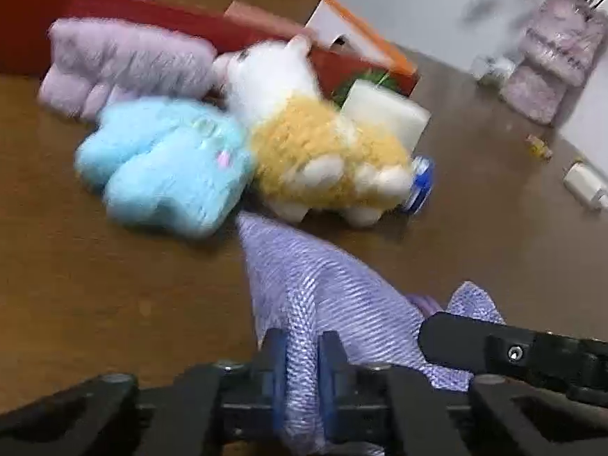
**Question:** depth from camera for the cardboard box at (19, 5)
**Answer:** 26.2 cm

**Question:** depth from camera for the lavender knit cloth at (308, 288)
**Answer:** 16.5 cm

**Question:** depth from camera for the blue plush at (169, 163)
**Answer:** 23.0 cm

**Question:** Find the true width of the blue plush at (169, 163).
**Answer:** 8.4 cm

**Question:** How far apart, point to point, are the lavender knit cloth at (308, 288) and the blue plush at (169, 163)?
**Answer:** 10.2 cm

